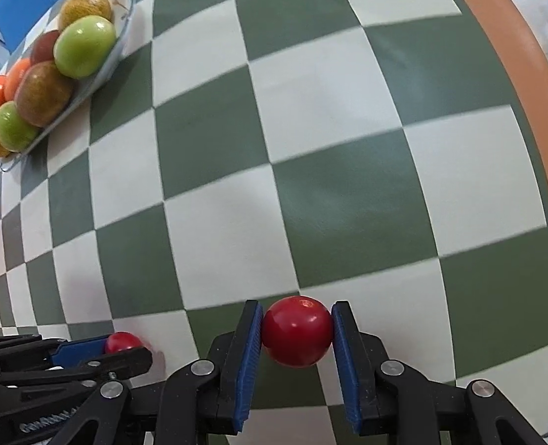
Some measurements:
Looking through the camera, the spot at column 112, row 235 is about 8.4 inches away.
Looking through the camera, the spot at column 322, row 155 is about 6.6 inches away.
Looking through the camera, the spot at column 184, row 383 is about 2.6 inches away.
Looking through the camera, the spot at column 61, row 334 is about 9.5 inches away.
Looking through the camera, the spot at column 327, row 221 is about 6.5 inches away.
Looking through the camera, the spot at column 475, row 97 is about 5.5 inches away.
